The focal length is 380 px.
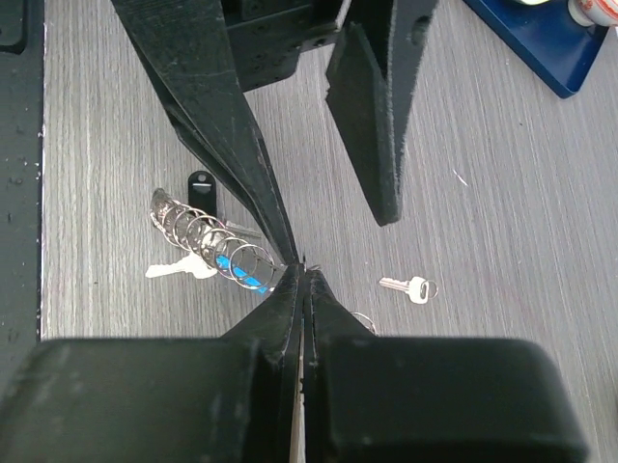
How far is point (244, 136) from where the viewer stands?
0.391ft

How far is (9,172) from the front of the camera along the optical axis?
0.851 feet

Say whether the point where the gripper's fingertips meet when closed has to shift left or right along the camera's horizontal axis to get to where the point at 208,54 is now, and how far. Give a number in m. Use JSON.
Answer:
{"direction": "left", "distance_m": 0.024}

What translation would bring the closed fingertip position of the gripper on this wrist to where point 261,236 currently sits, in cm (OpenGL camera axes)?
(-3.8, 1.3, -16.1)

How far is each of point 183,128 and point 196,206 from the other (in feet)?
0.470

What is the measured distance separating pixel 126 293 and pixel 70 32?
20.6 cm

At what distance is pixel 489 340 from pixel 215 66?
0.096m

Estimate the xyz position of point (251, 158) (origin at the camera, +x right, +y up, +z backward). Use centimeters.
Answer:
(-1.9, 2.4, -12.4)

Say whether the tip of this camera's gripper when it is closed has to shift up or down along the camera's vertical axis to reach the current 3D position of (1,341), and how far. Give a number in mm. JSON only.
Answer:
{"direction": "down", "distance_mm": 54}

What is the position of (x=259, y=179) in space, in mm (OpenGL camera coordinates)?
(-18, 17, -129)

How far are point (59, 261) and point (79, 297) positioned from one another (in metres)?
0.029

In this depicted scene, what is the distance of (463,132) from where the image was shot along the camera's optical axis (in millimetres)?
404

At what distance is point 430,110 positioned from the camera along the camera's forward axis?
0.395 m

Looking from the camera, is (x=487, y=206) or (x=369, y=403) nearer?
(x=369, y=403)

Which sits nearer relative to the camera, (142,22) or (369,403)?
(369,403)

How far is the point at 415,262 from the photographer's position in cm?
35.6

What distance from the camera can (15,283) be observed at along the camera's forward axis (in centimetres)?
25.0

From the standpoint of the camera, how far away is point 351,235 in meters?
0.339

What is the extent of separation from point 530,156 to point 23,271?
0.495 meters

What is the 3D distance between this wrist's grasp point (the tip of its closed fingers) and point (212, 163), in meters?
0.064

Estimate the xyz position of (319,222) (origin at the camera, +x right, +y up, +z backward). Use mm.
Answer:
(8, 8, -331)

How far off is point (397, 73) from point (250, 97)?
22.8 cm

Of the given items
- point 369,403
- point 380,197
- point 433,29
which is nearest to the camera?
point 369,403

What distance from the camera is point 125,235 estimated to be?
0.277m

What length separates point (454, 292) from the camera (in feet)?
1.197

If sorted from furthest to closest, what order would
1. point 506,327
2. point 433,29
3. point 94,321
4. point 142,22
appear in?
point 433,29 > point 506,327 > point 94,321 > point 142,22
